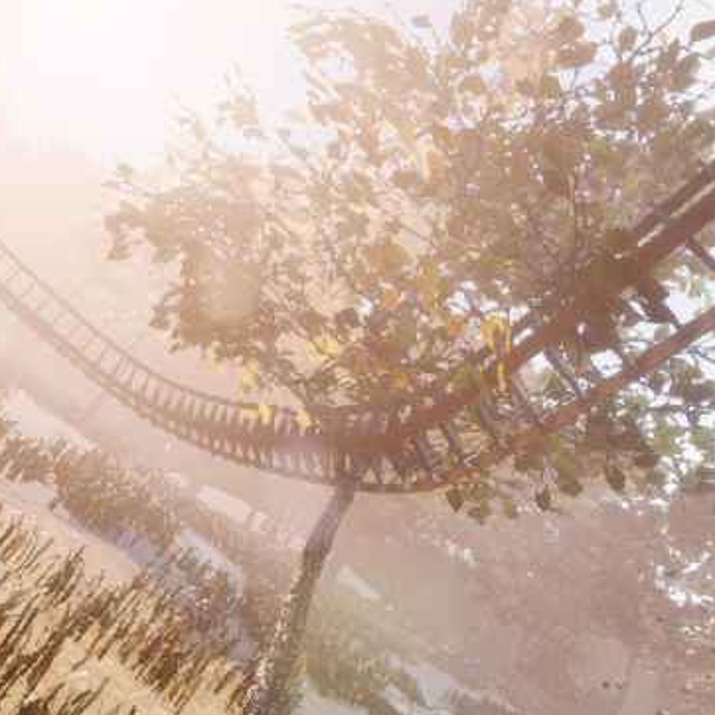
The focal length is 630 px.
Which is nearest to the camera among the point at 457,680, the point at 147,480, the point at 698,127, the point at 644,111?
the point at 698,127

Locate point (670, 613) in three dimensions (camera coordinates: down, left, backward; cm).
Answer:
(2097, -2478, -5569)

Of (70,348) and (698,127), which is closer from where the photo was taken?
(698,127)

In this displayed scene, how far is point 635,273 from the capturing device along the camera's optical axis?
1000 centimetres

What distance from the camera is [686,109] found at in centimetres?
1525

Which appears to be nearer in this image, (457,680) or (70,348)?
(70,348)

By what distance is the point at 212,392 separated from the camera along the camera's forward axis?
58968 millimetres

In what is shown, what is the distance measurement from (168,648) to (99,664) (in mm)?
1481

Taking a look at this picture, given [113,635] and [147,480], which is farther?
[147,480]

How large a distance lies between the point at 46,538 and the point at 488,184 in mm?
13564

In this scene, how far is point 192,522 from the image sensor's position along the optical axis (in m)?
38.7

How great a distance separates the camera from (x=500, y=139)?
1321 centimetres

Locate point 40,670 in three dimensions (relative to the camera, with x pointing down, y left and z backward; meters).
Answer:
(4.78, 4.84, -8.85)

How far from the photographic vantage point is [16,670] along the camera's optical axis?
8.16m

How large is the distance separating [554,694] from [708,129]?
209ft

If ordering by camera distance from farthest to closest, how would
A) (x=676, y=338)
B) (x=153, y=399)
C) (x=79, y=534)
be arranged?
(x=153, y=399) > (x=79, y=534) > (x=676, y=338)

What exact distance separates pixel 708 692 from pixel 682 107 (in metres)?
67.2

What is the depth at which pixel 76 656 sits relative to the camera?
10.9m

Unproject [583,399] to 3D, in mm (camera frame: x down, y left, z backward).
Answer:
(765, -3784, -11723)

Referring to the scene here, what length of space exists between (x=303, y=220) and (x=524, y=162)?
5.17 meters

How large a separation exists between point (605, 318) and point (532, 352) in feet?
4.25

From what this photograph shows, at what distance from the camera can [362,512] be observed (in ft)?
232

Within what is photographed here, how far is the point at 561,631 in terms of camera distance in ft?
262
